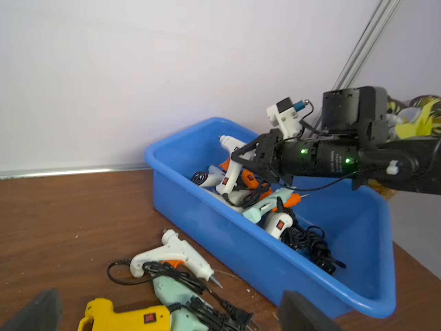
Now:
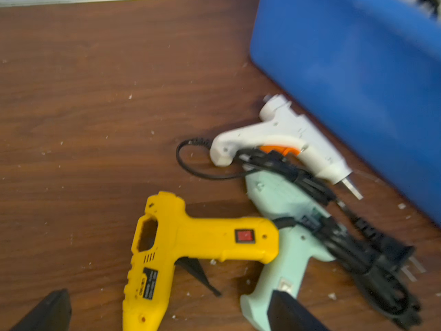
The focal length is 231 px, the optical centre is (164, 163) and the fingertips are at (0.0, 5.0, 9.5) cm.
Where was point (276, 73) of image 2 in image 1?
[169, 216]
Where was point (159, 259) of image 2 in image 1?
out of view
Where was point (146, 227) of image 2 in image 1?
[85, 327]
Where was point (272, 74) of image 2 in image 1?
[167, 217]
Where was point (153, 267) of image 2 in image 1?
out of view
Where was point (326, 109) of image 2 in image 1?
[199, 235]
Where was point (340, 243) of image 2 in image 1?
[204, 313]
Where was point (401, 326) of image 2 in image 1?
out of view
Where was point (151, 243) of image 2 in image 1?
out of view
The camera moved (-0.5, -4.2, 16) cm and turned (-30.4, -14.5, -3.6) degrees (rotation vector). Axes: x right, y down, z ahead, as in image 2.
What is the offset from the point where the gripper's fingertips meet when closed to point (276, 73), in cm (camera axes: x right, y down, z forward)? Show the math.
Same point in image 1: (169, 216)
Lens distortion: small
Corrected for the turn = (169, 216) rotated by (30.4, 14.5, 3.6) degrees = (232, 92)
Disparity in x = 232 - 276 = -44 px
Pixels from centre = 232 - 164 = 68 px
Depth = (focal length * move right - pixels from centre * move ahead) / disparity = (231 * (-0.5) - 68 * 16) / (-44) = (-115.5 - 1088) / (-44) = -1203.5 / (-44) = 27.4 cm
Right of the camera: about 13.3 cm
Down from the camera: about -10.0 cm
From the fingertips = (right, down, depth) - fingertips = (13.3, -10.0, 27.4) - (0.0, 5.0, 9.5) = (13.3, -15.0, 17.9) cm
Between the fingers? no
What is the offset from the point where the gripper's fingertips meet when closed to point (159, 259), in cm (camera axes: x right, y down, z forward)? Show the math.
Same point in image 1: out of view, so can't triangulate
Depth by eye: about 17.6 cm
Right of the camera: about -0.4 cm
Down from the camera: about 6.8 cm
From the fingertips = (right, down, depth) - fingertips = (-0.4, 6.8, 17.6) - (0.0, 5.0, 9.5) = (-0.4, 1.8, 8.1) cm
Between the fingers? no
